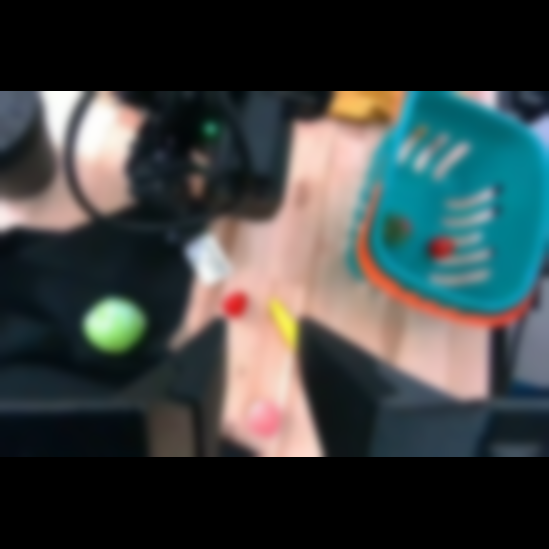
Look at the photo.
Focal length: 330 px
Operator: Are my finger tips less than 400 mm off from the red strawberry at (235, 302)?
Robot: yes
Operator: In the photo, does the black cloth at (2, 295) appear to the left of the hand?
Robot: yes
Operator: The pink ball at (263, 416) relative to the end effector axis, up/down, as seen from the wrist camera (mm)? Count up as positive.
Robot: -179
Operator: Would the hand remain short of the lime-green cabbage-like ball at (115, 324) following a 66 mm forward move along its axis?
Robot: yes
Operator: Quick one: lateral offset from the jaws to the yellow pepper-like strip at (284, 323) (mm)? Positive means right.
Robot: 37
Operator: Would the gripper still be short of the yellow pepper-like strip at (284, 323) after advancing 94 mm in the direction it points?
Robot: yes
